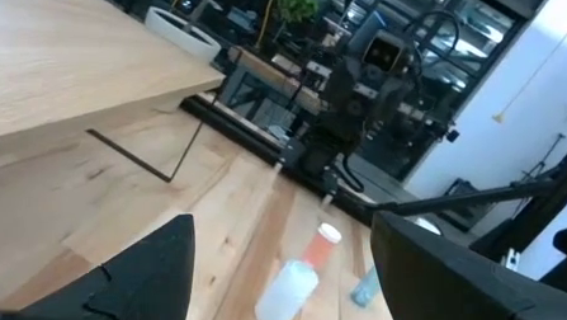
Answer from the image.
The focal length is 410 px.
> Give the depth of pixel <410, 172> relative to the camera. Report lengths in m. No need to be exact. Leave out the unit.
4.18
> So how far away from us is pixel <42, 193> in this picture, in m? No need to be exact. Leave out the unit.
0.34
> Along the viewing direction, how far away is pixel <288, 216>, in m? No need to be exact. Leave out the unit.
0.61
> So how far is pixel <410, 172> from pixel <288, 216>, in m? No need to be exact. Leave out the unit.
3.78
> What's the z-distance of pixel <405, 175> from the camera, in m? No need to be exact. Leave out the unit.
4.23
